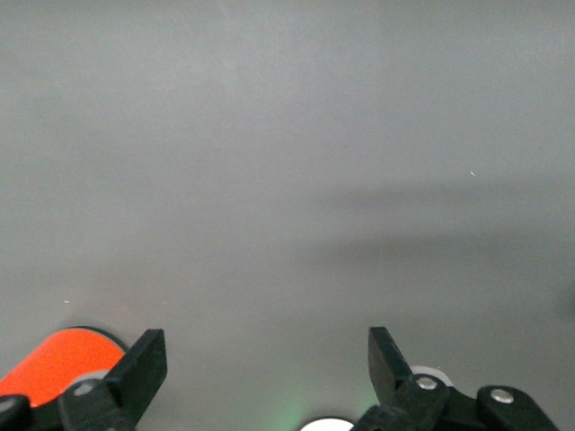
- the spot at <207, 91> vs the spot at <411, 312> farther: the spot at <411, 312>
- camera depth of the spot at <478, 50>: 46.1cm
- depth difference (the spot at <42, 207> farther than the spot at <414, 40>): 11.1cm
- depth of the spot at <36, 218>: 58.1cm
- the spot at <514, 251> depth: 54.3cm
- dist the spot at <414, 40> to the spot at <36, 218>: 65.1cm
